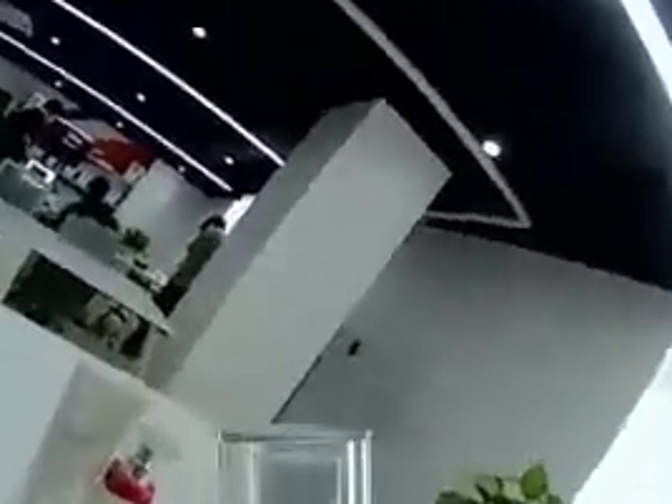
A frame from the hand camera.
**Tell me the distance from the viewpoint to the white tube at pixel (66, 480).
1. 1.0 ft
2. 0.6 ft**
1

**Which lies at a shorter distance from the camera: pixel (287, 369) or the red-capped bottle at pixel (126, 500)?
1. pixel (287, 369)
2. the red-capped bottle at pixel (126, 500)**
2

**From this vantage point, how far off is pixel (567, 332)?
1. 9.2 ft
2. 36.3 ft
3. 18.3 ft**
1

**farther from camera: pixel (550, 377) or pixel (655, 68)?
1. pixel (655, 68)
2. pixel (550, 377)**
2

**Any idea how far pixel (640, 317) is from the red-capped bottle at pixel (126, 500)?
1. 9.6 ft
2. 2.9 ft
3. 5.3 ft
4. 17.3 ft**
1

